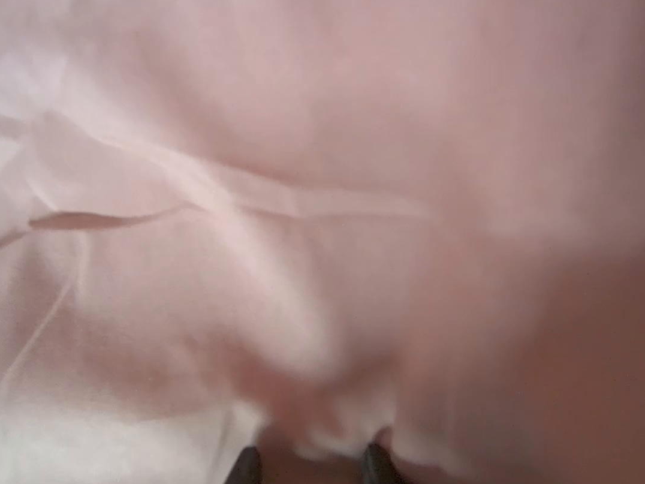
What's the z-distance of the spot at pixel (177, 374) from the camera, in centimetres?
About 10.1 centimetres.

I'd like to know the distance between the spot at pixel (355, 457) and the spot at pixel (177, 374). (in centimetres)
About 4.8 centimetres.

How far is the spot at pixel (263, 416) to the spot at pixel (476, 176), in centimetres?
About 7.3 centimetres.

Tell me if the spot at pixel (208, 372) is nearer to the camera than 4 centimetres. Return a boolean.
False

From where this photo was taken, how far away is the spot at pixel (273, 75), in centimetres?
About 9.4 centimetres.

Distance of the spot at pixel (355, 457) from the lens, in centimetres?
About 9.8 centimetres.

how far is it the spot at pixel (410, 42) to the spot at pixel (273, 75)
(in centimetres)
About 3.1 centimetres.

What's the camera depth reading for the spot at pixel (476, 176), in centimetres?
About 8.4 centimetres.

